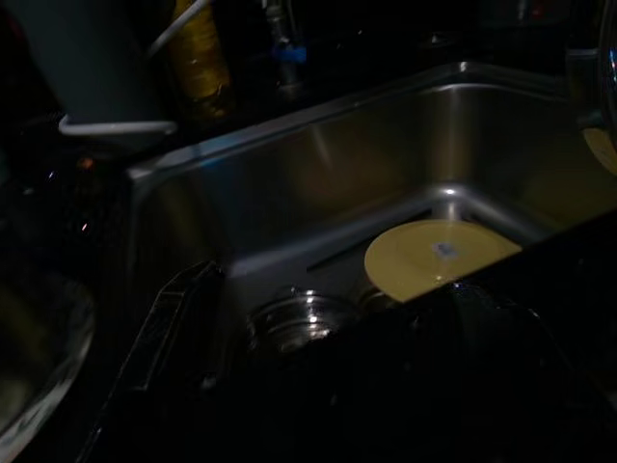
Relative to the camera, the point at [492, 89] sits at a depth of 52.6 centimetres.
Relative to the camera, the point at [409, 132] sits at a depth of 57.7 centimetres.
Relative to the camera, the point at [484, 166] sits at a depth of 57.0 centimetres.
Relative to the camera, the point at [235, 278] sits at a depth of 55.6 centimetres.
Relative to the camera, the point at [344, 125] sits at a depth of 54.1 centimetres.
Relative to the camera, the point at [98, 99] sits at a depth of 43.6 centimetres.
